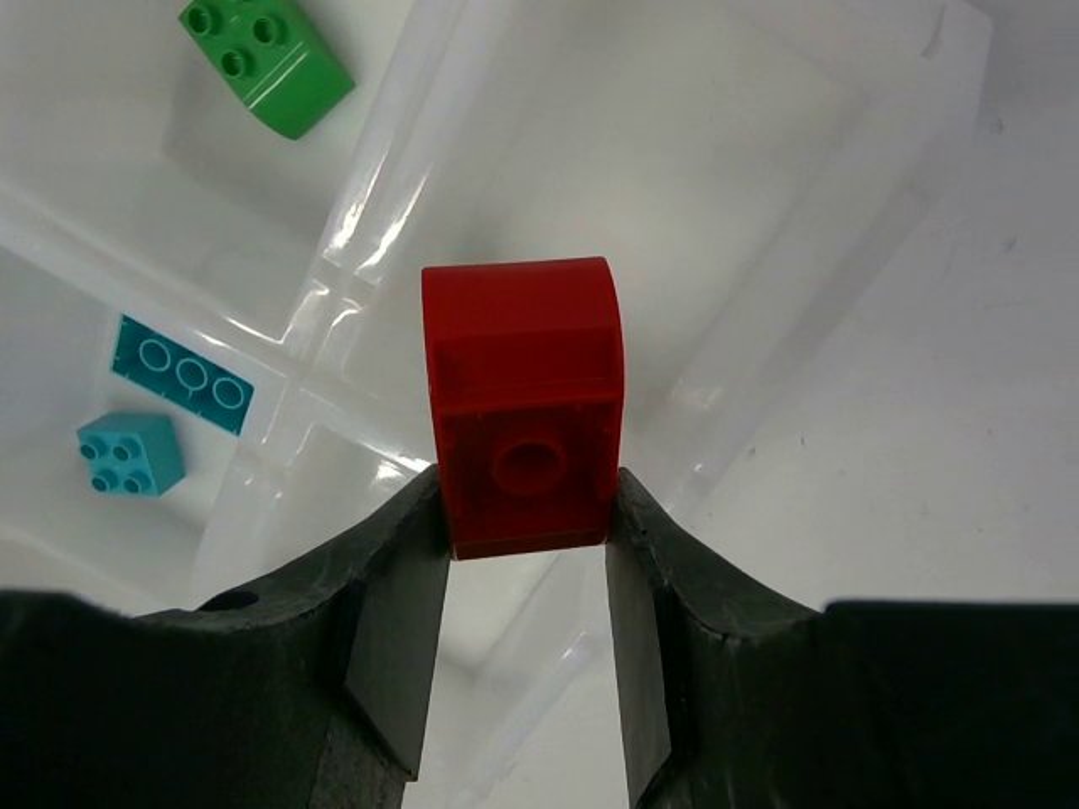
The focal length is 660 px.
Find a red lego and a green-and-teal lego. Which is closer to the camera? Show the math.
Red lego: pixel (526, 378), depth ≈ 10.7 cm
Green-and-teal lego: pixel (263, 46), depth ≈ 21.5 cm
Depths: 10.7 < 21.5
Answer: red lego
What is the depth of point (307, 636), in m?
0.063
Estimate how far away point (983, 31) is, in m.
0.181
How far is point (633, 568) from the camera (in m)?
0.096
